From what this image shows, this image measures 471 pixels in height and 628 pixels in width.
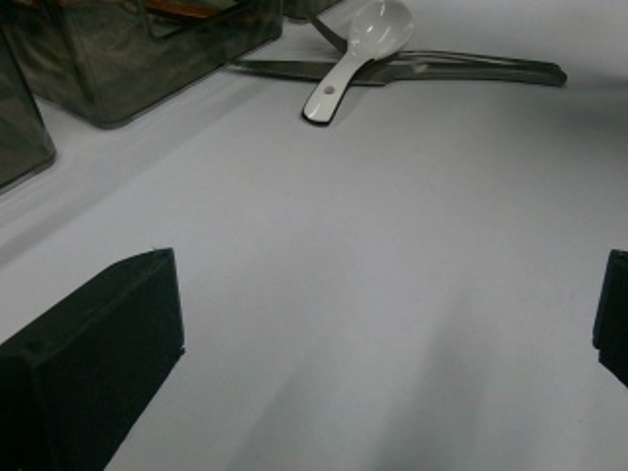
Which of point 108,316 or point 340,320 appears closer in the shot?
point 108,316

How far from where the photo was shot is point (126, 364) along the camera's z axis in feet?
0.240

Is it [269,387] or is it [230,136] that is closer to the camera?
[269,387]

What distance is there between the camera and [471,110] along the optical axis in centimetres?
25.3

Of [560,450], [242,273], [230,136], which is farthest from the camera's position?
[230,136]

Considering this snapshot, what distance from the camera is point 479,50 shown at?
0.310 metres

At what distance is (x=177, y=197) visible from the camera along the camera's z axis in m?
0.188

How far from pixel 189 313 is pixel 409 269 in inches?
3.34

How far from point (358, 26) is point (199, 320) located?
227 mm

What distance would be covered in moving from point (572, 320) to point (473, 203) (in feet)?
0.224

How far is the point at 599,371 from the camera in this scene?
14.5 centimetres

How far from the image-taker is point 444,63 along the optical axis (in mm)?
278

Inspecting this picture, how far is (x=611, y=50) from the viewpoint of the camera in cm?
33.5

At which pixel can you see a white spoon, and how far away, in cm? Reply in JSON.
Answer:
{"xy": [356, 53], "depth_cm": 25.9}

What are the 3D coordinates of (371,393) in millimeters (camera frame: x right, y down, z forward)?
(19, 51, 137)

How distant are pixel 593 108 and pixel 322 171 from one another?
0.200 metres

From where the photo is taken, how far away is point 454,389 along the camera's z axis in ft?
0.455

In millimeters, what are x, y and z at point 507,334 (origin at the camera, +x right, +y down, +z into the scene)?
(72, 37, 154)
